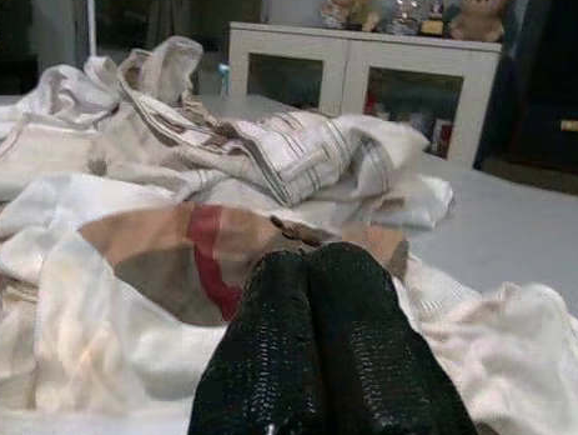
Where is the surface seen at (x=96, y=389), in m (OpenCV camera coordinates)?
(-0.089, 0.079, 0.227)

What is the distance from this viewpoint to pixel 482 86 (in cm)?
129.3

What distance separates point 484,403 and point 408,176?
344 mm

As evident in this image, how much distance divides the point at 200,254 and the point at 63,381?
0.092 metres

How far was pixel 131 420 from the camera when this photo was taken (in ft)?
0.686

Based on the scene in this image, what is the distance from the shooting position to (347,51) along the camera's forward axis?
4.589 ft

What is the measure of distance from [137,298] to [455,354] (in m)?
0.167

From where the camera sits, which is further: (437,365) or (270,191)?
(270,191)

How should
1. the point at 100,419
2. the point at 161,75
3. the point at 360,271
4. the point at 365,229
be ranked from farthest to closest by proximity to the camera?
the point at 161,75
the point at 365,229
the point at 100,419
the point at 360,271

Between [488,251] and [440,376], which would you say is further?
[488,251]

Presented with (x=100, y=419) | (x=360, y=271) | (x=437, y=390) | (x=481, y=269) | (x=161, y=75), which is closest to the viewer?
(x=437, y=390)

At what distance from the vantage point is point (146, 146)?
2.117ft

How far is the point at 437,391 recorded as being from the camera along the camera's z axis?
0.205 ft

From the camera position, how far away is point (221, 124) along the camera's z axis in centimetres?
59.8

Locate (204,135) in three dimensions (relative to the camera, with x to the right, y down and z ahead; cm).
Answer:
(-10.8, -10.3, 62.9)

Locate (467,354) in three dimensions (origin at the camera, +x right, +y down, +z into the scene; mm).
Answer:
(93, 72, 267)

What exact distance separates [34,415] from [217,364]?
17.9cm

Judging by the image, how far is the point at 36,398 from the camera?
0.702 ft

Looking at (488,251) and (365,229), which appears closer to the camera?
(365,229)

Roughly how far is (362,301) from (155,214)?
0.707ft

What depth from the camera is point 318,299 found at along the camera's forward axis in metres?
0.079

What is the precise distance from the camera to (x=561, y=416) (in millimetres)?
271

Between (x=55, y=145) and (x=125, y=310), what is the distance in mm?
525
